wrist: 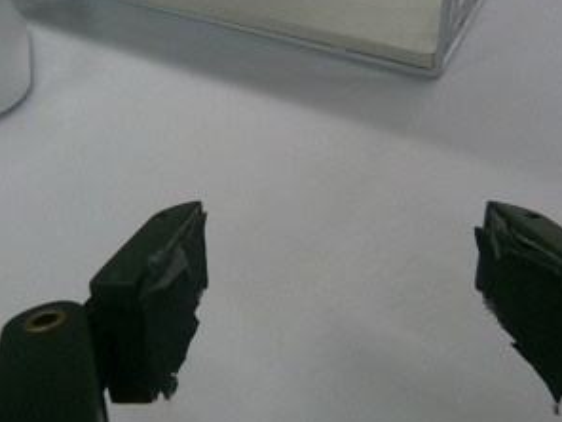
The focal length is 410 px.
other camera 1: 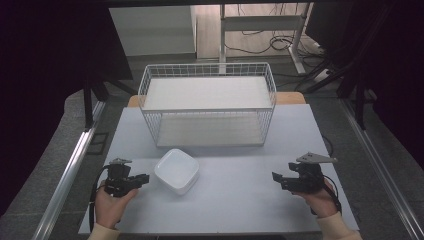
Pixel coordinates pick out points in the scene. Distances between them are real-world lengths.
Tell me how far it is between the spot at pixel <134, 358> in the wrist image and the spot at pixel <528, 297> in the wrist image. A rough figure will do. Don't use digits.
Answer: seven centimetres
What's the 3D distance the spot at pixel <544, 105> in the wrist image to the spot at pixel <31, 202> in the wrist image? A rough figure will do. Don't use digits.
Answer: twenty-eight centimetres
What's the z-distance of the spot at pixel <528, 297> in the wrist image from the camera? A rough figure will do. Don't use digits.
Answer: eight centimetres
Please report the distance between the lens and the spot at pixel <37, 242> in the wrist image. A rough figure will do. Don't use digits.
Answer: twenty-two centimetres
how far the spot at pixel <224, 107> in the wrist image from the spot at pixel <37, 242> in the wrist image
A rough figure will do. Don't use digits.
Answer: twelve centimetres
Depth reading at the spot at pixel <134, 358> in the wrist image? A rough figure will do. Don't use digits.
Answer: seven centimetres
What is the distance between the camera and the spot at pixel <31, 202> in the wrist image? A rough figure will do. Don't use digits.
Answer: twenty-three centimetres
